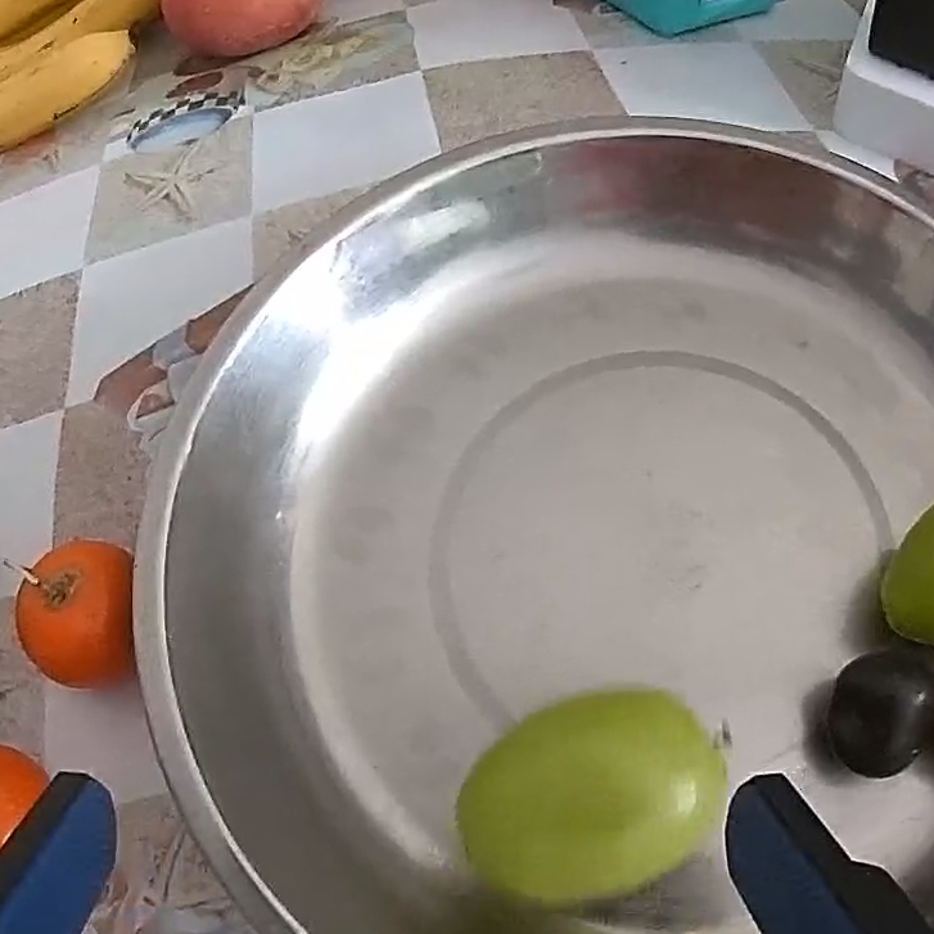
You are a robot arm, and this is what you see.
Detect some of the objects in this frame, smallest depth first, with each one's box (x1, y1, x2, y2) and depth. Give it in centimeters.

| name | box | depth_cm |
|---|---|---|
| green fruit | [456, 689, 727, 907] | 13.1 |
| small orange fruit | [14, 540, 135, 687] | 17.2 |

